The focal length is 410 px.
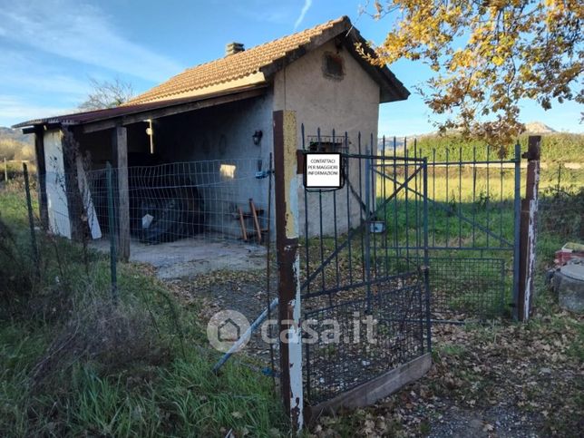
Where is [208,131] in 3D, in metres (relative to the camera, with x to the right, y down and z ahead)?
(-2.13, -2.24, 10.50)

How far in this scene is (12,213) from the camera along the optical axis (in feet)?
27.1

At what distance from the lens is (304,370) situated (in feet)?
10.3

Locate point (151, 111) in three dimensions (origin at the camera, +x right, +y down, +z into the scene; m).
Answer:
(-2.52, -1.94, 7.43)

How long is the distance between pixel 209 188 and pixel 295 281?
8.39 metres

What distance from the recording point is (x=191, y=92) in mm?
10555

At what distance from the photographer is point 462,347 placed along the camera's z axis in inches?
163

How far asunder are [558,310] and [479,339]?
153 cm

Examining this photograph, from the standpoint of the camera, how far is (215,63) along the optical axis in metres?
13.1

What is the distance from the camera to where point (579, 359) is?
3840 millimetres

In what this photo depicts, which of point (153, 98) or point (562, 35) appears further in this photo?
point (153, 98)

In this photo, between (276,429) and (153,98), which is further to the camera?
(153,98)

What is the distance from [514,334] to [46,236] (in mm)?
5350

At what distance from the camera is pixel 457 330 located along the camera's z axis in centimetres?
466

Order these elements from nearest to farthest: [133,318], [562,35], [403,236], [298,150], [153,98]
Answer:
[298,150]
[133,318]
[562,35]
[403,236]
[153,98]

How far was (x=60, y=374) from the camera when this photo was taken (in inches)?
104

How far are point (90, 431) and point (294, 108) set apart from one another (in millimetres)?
7666

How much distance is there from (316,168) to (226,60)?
11.1 metres

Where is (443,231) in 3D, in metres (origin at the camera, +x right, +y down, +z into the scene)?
(3.75, 0.31, 10.20)

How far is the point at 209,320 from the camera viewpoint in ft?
15.3

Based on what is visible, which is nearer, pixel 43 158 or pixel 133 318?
pixel 133 318

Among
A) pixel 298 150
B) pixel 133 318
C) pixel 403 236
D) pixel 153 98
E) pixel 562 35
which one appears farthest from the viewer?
pixel 153 98

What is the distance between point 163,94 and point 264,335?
30.5ft
